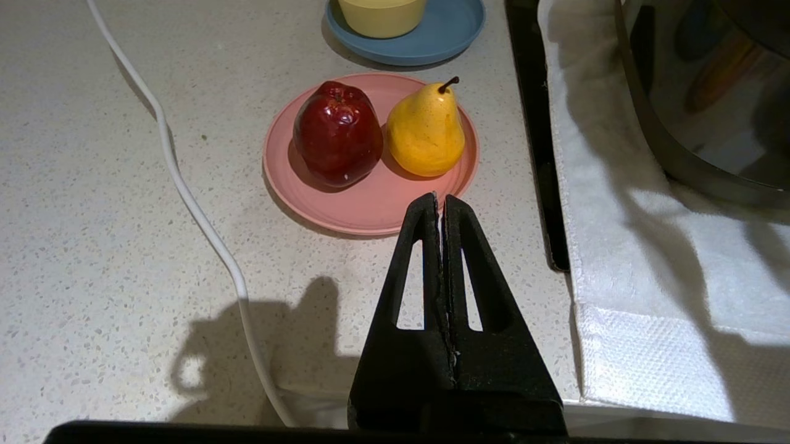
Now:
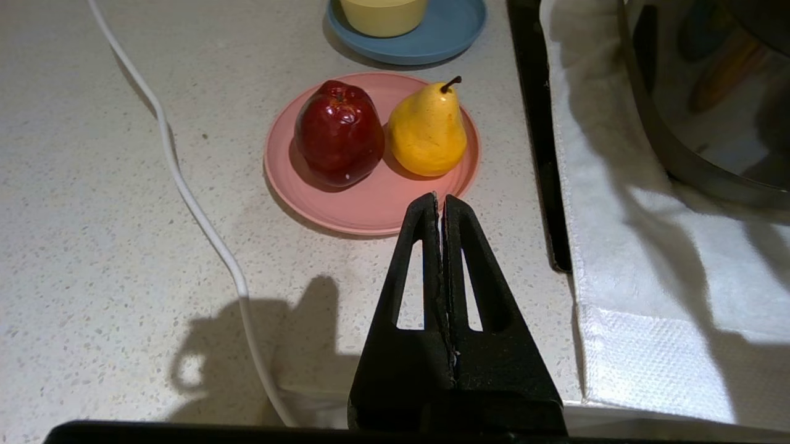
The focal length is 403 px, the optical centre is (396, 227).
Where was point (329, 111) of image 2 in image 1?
[328, 111]
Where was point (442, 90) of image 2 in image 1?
[440, 90]
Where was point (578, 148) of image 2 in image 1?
[576, 148]
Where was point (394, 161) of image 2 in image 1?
[392, 162]
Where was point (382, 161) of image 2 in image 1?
[381, 162]
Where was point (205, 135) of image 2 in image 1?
[204, 136]
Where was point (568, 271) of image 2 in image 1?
[565, 270]
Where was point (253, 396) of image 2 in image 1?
[253, 396]
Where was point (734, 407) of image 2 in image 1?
[732, 405]
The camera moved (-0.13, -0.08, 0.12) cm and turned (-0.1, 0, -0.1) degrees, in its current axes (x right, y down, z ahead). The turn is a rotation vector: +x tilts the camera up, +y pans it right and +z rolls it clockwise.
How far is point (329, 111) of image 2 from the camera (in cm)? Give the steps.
Same point in image 1: (328, 111)
Lens distortion: small
Corrected for the turn = (328, 111) rotated by (0.1, 0, 0.1) degrees = (328, 110)
Shift in x = 328 − 329 = -1 px, too small to triangulate
Depth by eye ≈ 31.2 cm
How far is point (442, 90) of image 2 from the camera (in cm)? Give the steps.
Same point in image 1: (440, 90)
Lens distortion: small
Corrected for the turn = (440, 90) rotated by (0.1, 0, 0.1) degrees = (440, 89)
Shift in x = 440 − 442 = -2 px, too small to triangulate
Depth by eye ≈ 31.9 cm
